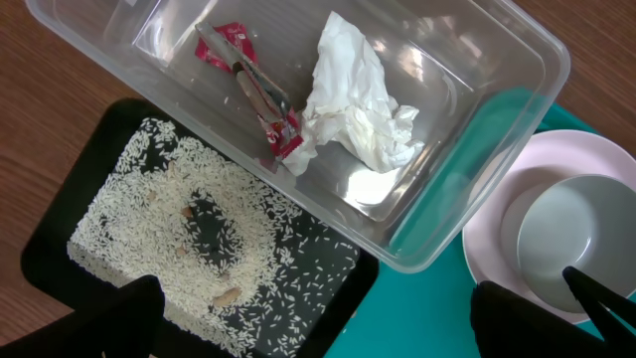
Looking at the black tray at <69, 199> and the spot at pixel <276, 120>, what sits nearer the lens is the spot at pixel <276, 120>.
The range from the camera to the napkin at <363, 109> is 0.264 m.
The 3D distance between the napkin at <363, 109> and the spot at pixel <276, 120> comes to 0.071 m.
